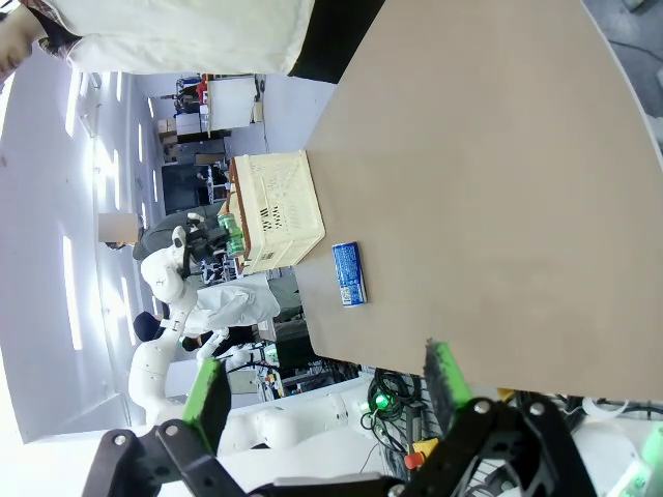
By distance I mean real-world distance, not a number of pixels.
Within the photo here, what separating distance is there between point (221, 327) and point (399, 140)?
5.593 ft

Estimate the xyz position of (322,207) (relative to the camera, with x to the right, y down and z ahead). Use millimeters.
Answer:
(-23, -127, 940)

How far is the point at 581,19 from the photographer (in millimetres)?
228

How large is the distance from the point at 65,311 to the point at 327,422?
2.832 m

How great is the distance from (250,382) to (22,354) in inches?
90.53

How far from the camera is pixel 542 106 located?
0.305m

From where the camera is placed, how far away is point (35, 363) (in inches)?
73.62

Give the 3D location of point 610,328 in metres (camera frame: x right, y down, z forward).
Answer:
(0.259, 0.067, 0.271)

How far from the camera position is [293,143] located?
11.818 ft

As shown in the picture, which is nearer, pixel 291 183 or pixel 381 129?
pixel 381 129

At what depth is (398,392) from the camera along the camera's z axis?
97.3 cm

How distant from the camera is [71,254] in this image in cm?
303.4

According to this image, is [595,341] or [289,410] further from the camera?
[289,410]

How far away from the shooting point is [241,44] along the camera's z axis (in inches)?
29.23

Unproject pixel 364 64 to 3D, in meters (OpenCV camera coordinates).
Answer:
(0.060, -0.353, 0.616)

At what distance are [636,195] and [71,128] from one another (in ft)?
14.749

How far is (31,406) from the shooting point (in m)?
1.638

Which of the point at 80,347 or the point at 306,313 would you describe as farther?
the point at 80,347

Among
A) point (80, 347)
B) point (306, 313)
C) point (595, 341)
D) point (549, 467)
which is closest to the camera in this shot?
point (549, 467)

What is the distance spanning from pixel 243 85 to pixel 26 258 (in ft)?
11.185

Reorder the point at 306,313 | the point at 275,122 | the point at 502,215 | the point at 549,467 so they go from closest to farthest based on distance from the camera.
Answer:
the point at 549,467 → the point at 502,215 → the point at 306,313 → the point at 275,122

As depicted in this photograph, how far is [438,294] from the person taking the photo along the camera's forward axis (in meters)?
0.534

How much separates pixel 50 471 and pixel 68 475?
0.432ft
